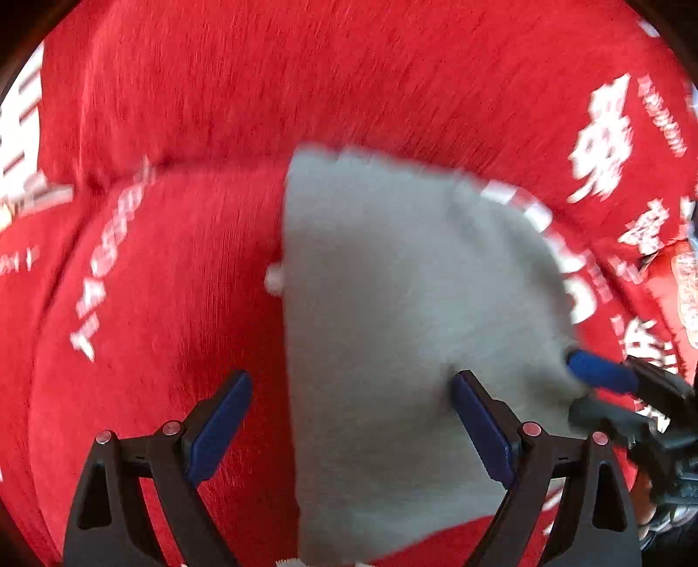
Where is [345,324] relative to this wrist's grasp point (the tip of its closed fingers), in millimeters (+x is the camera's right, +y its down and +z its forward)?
(-3, -20, 14)

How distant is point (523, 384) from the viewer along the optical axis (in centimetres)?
13.5

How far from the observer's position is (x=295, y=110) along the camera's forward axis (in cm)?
16.1

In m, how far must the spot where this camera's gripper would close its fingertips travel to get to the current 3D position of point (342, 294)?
0.043

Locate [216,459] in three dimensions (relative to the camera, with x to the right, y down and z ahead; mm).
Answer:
(-48, 58, 74)

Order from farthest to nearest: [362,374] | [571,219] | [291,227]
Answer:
[571,219] → [291,227] → [362,374]

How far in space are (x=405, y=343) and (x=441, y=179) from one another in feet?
0.518

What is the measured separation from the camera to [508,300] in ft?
0.530

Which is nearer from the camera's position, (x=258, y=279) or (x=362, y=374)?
(x=362, y=374)

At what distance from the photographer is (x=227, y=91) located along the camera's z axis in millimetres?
136

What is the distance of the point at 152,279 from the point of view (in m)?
0.161

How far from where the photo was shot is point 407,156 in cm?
20.7

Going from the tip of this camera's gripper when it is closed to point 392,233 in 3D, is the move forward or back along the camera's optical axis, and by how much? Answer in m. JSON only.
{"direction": "forward", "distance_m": 0.041}

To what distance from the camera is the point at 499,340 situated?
147mm

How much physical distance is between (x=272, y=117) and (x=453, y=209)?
0.524ft

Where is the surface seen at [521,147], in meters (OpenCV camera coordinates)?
(0.159, -0.141, 0.183)

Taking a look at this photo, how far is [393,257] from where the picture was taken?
0.536 feet

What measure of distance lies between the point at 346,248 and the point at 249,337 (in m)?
0.082

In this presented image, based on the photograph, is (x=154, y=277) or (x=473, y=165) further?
(x=473, y=165)

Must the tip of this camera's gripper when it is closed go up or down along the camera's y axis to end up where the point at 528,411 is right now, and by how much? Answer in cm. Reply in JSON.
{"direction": "down", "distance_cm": 3.6}

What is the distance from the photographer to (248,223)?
19.5 centimetres

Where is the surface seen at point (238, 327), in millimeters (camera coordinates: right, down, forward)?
(-71, 18, 158)

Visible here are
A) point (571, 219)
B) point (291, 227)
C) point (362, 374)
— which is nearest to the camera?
point (362, 374)

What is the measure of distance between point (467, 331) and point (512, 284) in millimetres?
60

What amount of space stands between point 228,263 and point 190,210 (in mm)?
77

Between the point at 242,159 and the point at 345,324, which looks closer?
the point at 345,324

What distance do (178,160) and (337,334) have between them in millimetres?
215
